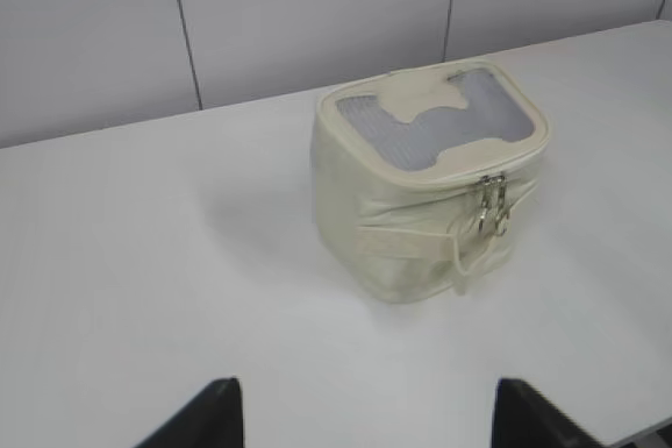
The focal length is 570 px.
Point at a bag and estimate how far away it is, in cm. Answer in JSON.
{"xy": [388, 221], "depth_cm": 43.0}
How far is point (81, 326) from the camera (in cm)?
48.6
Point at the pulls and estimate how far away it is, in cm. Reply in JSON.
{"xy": [485, 207], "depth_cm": 44.4}
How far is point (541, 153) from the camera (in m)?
0.439
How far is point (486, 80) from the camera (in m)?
0.493
